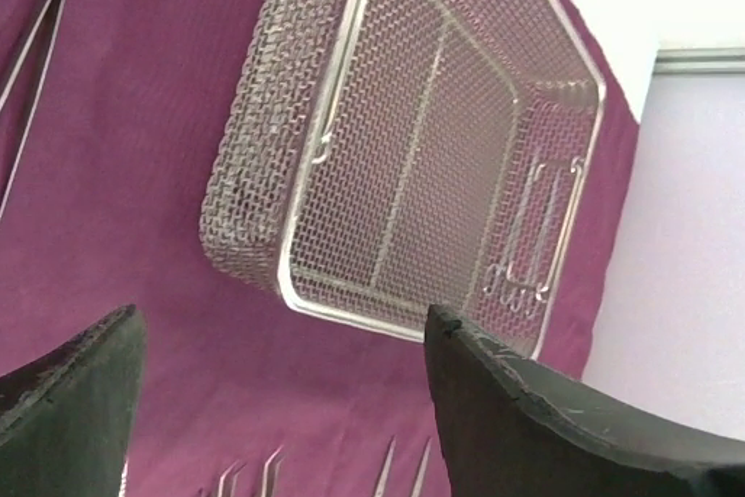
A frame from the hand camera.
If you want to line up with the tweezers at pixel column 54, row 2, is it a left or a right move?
Left
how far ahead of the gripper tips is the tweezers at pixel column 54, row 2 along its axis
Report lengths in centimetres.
Roughly 14.5 centimetres
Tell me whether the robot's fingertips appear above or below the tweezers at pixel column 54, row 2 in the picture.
Below
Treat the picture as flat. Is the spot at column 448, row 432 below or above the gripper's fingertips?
Below
